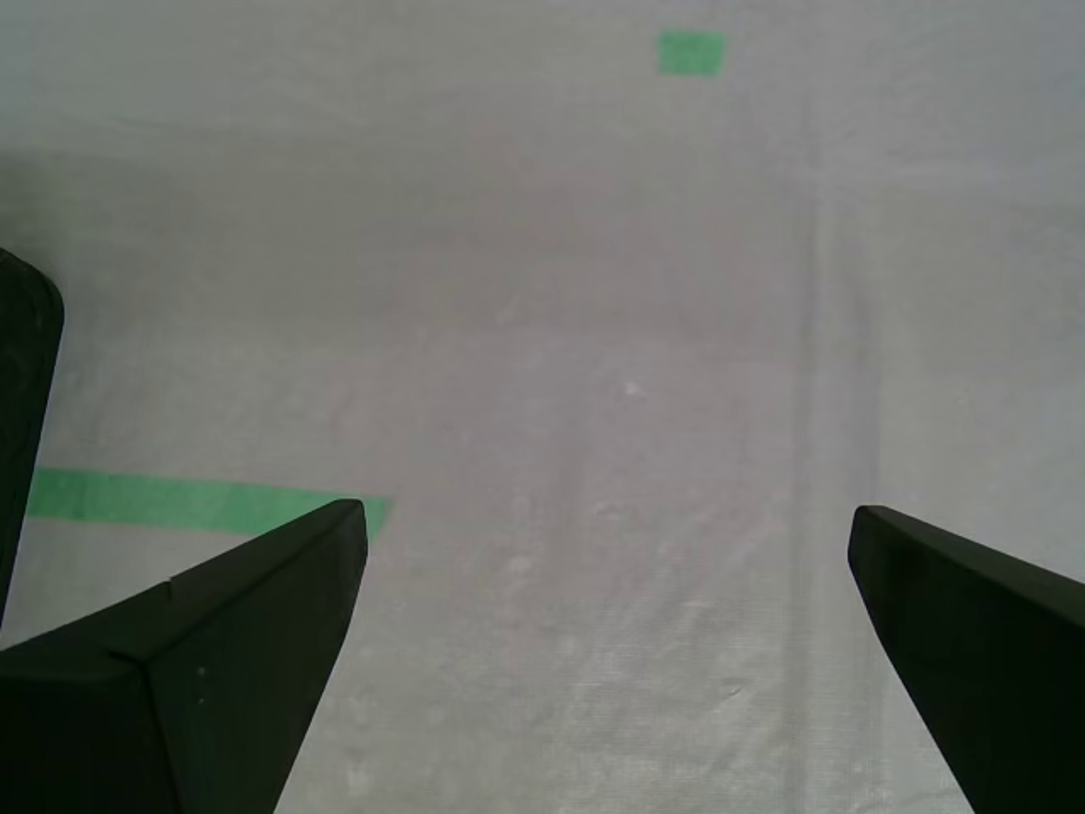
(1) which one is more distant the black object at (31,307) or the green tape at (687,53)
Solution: the green tape
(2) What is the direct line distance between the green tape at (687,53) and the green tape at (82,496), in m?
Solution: 0.310 m
